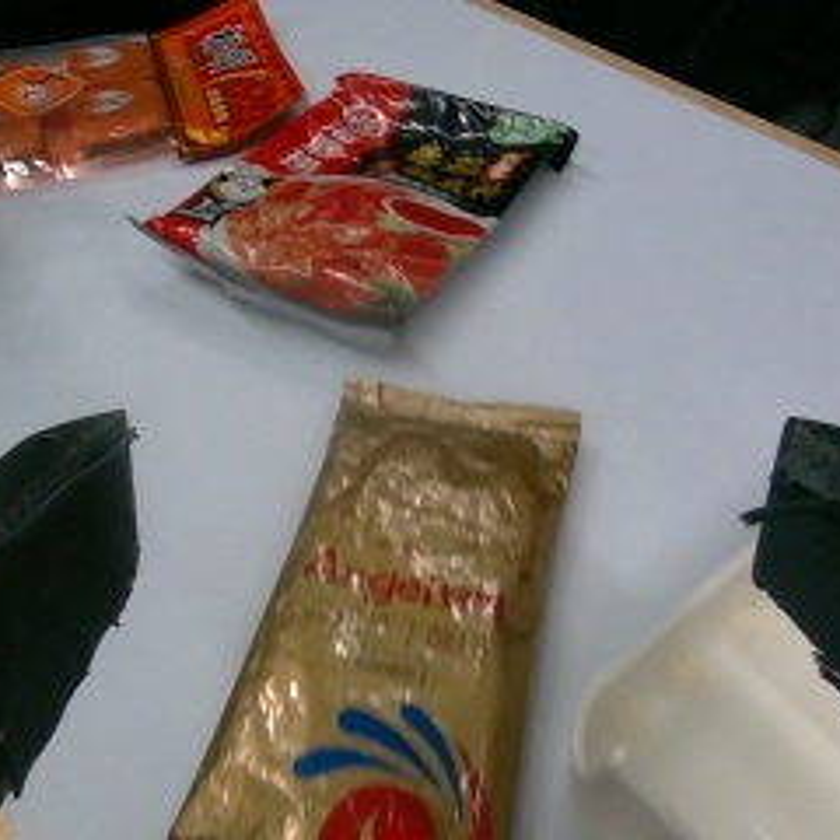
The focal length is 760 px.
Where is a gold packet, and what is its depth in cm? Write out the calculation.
Location: (400, 614)
Edge pixels: (268, 607), (534, 653)
Apparent span = √((534 - 268)² + (653 - 607)²) = 270 px
Physical span ≈ 8.5 cm
Depth = focal length · physical span / apparent span = 760 · 8.5 / 270 = 23.9 cm
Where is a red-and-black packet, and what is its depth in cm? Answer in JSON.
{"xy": [376, 197], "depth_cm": 37.0}
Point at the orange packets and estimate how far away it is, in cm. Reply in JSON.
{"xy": [64, 92], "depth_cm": 49.0}
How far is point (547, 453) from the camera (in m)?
0.286
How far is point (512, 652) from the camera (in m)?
0.234
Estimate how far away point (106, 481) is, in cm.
8.3
